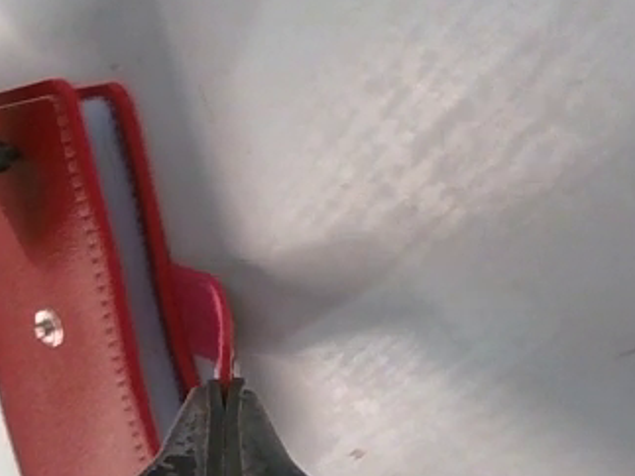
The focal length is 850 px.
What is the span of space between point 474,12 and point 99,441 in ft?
0.40

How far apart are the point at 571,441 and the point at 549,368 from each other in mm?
13

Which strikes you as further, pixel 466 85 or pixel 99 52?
pixel 99 52

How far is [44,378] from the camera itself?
193 millimetres

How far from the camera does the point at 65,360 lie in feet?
0.60

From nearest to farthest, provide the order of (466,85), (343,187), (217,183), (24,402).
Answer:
(466,85) → (343,187) → (217,183) → (24,402)

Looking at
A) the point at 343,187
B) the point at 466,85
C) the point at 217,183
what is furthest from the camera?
the point at 217,183

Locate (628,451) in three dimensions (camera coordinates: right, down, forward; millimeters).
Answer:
(48, 33, 134)

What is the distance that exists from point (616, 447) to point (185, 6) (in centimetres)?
10.8

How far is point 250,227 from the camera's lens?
0.17 m

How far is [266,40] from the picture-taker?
5.99 inches

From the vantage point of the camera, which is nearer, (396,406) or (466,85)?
(466,85)

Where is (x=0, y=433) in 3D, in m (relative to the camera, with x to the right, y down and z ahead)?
(-0.112, 0.069, 0.287)

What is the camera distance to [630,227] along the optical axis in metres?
0.12

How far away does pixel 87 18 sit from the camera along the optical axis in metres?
0.18

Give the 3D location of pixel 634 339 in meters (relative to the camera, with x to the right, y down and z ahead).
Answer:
(0.046, 0.015, 0.127)

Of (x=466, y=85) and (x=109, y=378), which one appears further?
(x=109, y=378)

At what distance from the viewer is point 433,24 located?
0.429ft

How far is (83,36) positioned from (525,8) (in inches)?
3.96

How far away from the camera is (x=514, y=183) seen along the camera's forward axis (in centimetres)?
13.1

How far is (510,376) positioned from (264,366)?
0.191ft

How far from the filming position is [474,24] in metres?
0.13

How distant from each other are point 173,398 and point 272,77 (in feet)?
0.24
